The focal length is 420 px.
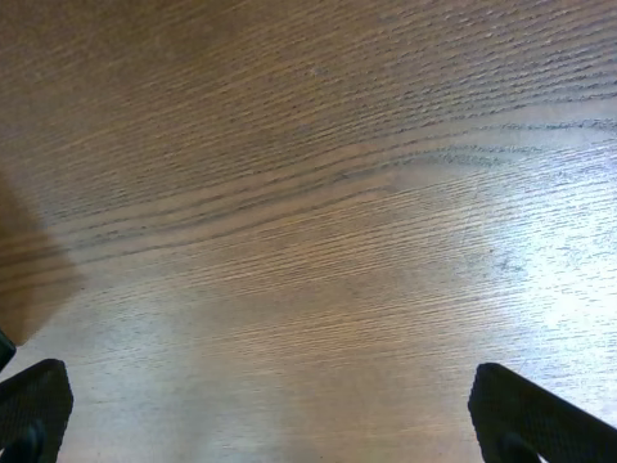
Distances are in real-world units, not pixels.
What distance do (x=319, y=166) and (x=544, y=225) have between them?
10.8cm

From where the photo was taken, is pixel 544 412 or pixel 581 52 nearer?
pixel 544 412

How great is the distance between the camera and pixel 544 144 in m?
0.18

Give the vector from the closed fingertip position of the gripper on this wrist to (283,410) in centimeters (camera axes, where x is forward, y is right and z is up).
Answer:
(19.2, -0.9, -8.9)

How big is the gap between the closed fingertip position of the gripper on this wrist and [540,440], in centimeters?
5.3

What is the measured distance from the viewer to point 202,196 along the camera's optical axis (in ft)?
0.67

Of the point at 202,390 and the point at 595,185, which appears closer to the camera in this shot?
the point at 595,185

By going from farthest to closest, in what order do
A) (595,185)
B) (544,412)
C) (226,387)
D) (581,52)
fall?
(226,387)
(595,185)
(581,52)
(544,412)

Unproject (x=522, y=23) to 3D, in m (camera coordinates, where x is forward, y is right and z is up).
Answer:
(0.160, 0.078, 0.077)

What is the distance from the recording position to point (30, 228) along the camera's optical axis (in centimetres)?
22.0

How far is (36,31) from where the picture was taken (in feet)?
0.55

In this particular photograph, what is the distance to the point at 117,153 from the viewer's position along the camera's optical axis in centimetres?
19.5

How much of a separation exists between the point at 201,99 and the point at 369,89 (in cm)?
7.2

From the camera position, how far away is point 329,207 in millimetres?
204

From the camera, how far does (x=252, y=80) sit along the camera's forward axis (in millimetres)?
174

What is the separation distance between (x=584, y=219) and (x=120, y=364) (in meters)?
0.28

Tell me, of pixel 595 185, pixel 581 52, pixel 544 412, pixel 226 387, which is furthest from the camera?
pixel 226 387

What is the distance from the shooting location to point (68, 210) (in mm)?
213

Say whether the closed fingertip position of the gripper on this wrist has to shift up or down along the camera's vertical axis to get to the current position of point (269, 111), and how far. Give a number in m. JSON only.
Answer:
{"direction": "up", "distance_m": 0.087}

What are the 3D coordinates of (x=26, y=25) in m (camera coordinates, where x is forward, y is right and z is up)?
(0.166, -0.121, 0.089)

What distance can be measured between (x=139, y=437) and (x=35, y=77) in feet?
0.90

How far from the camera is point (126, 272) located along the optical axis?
0.23 metres

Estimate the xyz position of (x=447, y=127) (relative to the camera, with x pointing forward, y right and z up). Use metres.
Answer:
(0.181, 0.058, 0.044)

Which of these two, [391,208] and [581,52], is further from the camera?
[391,208]

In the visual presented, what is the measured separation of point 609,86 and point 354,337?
16.6 cm

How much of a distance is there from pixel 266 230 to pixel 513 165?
0.12 meters

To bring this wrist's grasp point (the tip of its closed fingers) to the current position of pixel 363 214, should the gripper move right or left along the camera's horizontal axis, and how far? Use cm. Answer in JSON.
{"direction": "right", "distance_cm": 3.5}
